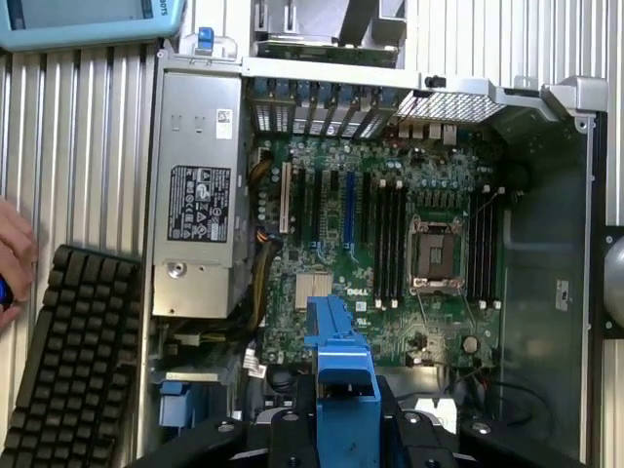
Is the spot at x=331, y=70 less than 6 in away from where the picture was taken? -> no
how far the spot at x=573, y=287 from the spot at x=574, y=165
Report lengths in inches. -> Just about 4.7 in.
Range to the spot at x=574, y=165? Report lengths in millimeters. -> About 375 mm from the camera.
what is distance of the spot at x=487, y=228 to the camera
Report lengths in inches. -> 19.6 in from the camera.
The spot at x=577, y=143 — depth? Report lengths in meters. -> I'd say 0.369 m.
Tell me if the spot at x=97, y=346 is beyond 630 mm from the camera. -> no
